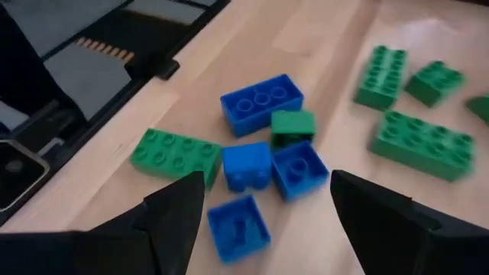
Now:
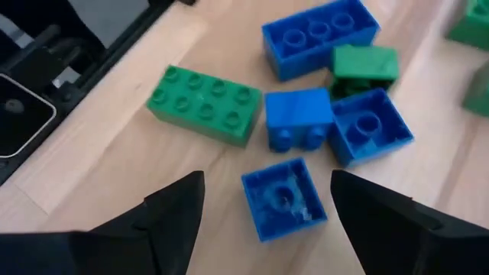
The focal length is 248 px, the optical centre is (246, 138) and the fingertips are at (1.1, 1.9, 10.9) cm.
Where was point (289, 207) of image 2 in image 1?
[243, 235]
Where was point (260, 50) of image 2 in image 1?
[220, 113]
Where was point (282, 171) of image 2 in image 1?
[237, 206]
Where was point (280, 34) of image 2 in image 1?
[234, 103]
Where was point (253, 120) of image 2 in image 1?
[215, 168]
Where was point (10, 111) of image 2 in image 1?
[8, 171]
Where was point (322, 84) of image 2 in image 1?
[268, 138]
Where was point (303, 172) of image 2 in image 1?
[253, 206]
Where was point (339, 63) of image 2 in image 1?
[275, 123]
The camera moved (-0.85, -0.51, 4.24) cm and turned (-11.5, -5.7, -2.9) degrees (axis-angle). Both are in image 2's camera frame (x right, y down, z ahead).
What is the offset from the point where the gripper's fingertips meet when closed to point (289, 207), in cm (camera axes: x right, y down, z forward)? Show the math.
Same point in image 1: (243, 235)
Lens distortion: small
Without the rotation = (243, 235) rotated by (11.5, 5.7, 2.9) degrees = (264, 182)
Shift in x = 264 - 289 = -25 px
Pixels from centre = 264 - 246 = 18 px
Depth = (focal length · move right - pixels from centre · move ahead) / shift = (248 · (-0.85) - 18 · 4.24) / (-25) = (-210.8 - 76.32) / (-25) = -287.12 / (-25) = 11.5 cm
Right of the camera = (x - centre x) · depth / focal length = (289 - 246) · 11.5 / 248 = 2.0 cm
Down from the camera = (y - centre y) · depth / focal length = (207 - 138) · 11.5 / 248 = 3.2 cm
Offset = (right, down, depth) - fingertips = (2.0, 3.2, 11.5) - (1.1, 1.9, 10.9) = (0.9, 1.3, 0.6) cm
Would closing now pinch that exact spot? maybe
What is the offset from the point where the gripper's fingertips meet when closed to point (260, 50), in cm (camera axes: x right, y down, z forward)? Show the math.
Same point in image 1: (220, 113)
Lens distortion: small
Without the rotation = (220, 113) rotated by (11.5, 5.7, 2.9) degrees = (247, 61)
Shift in x = 247 - 260 = -13 px
Pixels from centre = 247 - 246 = 1 px
Depth = (focal length · move right - pixels from centre · move ahead) / shift = (248 · (-0.85) - 1 · 4.24) / (-13) = (-210.8 - 4.24) / (-13) = -215.04 / (-13) = 16.5 cm
Right of the camera = (x - centre x) · depth / focal length = (260 - 246) · 16.5 / 248 = 0.9 cm
Down from the camera = (y - centre y) · depth / focal length = (50 - 138) · 16.5 / 248 = -5.9 cm
Offset = (right, down, depth) - fingertips = (0.9, -5.9, 16.5) - (1.1, 1.9, 10.9) = (-0.2, -7.8, 5.6) cm
Would closing now pinch that exact spot? no
